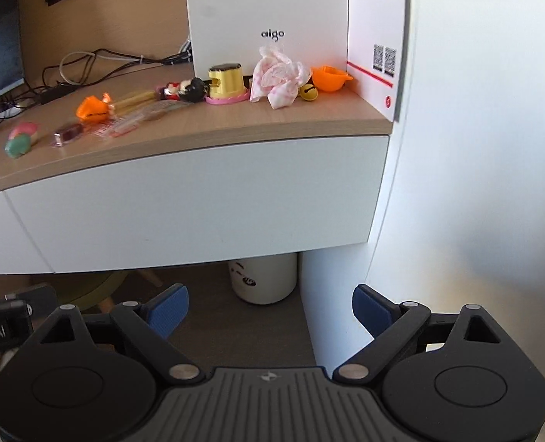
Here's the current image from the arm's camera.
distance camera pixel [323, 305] 28.6 inches
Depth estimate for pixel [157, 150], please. 10.5 inches
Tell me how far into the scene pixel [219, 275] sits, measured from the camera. 45.6 inches
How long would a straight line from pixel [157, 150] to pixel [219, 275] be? 37.2 inches
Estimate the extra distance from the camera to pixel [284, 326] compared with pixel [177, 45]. 13.0 inches
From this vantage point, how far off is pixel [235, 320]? 39.7 inches
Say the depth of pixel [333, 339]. 25.8 inches
